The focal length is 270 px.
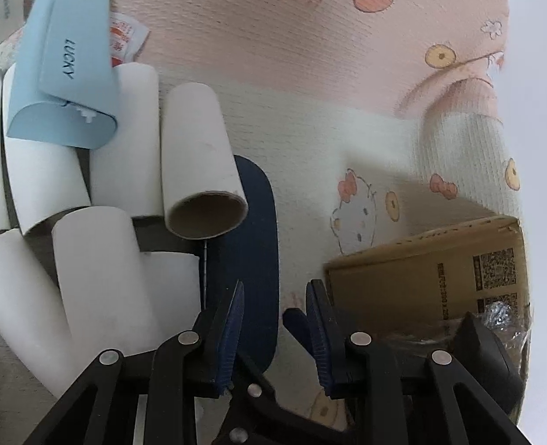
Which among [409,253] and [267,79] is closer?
[409,253]

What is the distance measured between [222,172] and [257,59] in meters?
0.201

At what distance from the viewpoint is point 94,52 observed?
8.9 centimetres

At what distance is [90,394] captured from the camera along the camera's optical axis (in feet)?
0.160

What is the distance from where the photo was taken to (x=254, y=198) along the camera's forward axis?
0.573 feet

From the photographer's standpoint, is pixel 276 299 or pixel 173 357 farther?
pixel 276 299

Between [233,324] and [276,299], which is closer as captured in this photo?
[233,324]

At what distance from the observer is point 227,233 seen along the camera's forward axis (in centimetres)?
15.1

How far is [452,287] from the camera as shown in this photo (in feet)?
0.555

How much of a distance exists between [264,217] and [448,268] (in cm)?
14.5

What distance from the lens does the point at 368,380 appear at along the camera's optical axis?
0.186ft

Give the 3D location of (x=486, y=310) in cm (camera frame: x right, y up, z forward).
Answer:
(15.6, -6.6, 14.5)

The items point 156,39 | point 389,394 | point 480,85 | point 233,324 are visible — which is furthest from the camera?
point 480,85

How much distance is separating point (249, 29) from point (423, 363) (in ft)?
0.998

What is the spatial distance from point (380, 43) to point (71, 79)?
15.65 inches

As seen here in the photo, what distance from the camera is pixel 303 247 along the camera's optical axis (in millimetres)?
248

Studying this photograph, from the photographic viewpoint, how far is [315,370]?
8.69 inches

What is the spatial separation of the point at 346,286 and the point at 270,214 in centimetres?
11.4

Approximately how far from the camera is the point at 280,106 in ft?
0.899

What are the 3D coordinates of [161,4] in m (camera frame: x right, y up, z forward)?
(-0.099, 0.188, 0.161)

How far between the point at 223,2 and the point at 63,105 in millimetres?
203

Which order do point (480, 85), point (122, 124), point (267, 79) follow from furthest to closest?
1. point (480, 85)
2. point (267, 79)
3. point (122, 124)

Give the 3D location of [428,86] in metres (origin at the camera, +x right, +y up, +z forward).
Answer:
(0.284, 0.250, 0.391)
